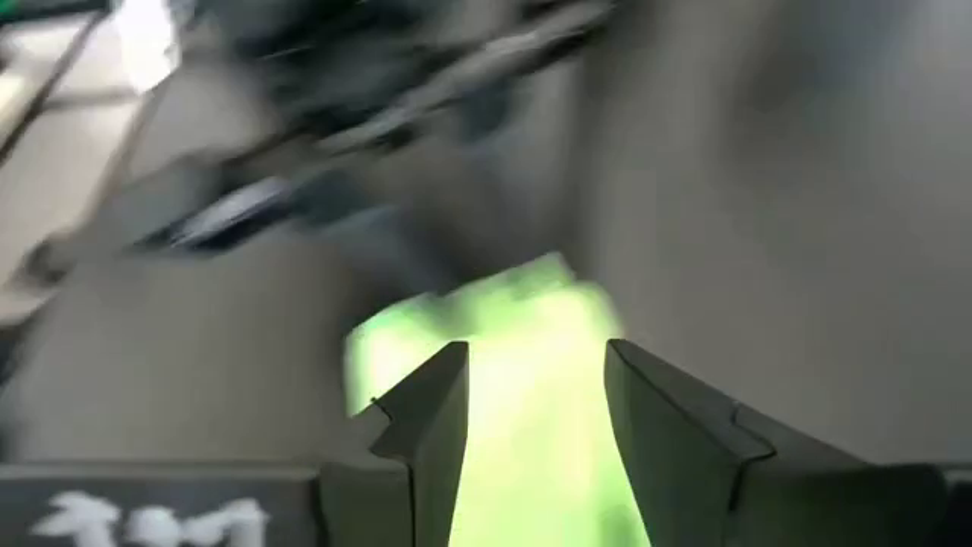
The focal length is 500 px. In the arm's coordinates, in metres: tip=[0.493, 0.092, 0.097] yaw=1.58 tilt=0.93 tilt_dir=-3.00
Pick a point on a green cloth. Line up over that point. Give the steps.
Green cloth: pixel (544, 488)
Where the gripper would land: (561, 456)
Gap right in the image ≈ -0.007 m
Gap up in the image ≈ -0.011 m
Image right, in the arm's axes = (cos(yaw), sin(yaw)) = (cos(1.58), sin(1.58)) = (-0.009, 1.000)
Image up, in the arm's axes = (-sin(yaw), cos(yaw)) = (-1.000, -0.009)
Move = gap right × image right + gap up × image up = -0.007 × (-0.009, 1.000) + (-0.011) × (-1.000, -0.009) = (0.011, -0.007) m
Goal = tip + move = (0.493, 0.092) + (0.011, -0.007) = (0.504, 0.085) m
Length of the move = √(0.011² + (-0.007)²) = 0.013 m
Lined up before the move (within 0.02 m)? 0.013 < 0.02, so yes
